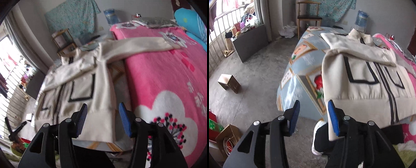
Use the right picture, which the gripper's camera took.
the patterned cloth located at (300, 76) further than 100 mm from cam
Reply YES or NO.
YES.

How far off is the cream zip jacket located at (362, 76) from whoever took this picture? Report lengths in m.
About 0.234 m.

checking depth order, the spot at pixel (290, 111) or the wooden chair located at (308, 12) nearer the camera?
The spot at pixel (290, 111).

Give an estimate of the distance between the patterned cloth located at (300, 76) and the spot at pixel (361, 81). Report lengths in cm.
About 18.0 cm.

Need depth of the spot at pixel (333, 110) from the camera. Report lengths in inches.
About 3.7 in.

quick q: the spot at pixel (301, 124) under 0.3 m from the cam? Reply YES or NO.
NO.

